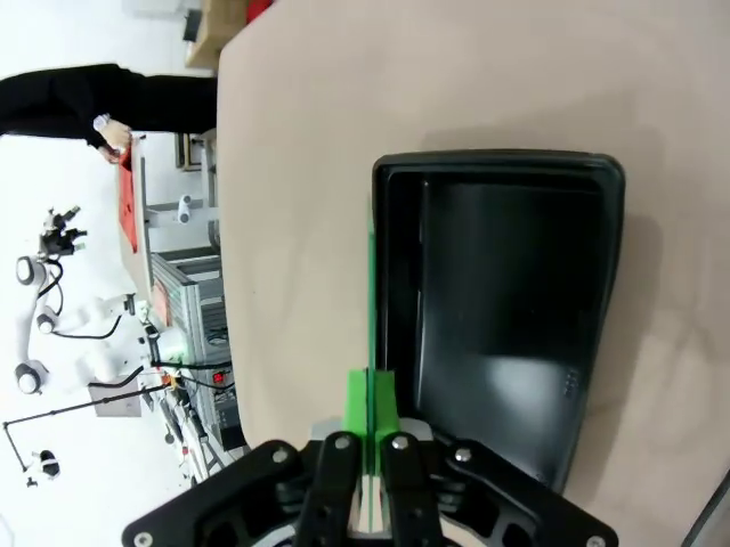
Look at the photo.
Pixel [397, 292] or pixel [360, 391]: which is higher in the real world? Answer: Pixel [360, 391] is higher.
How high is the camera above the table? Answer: It's 7.2 inches up.
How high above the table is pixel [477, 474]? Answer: Its height is 4.4 inches.
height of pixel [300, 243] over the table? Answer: Its height is 0.0 inches.
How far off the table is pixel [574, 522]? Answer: It's 4.3 inches up.
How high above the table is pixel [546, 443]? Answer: Its height is 0.0 inches.
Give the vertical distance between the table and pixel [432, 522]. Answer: Its height is 5.2 inches.
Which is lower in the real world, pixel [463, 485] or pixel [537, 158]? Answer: Pixel [537, 158] is lower.
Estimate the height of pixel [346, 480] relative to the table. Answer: It's 5.4 inches up.
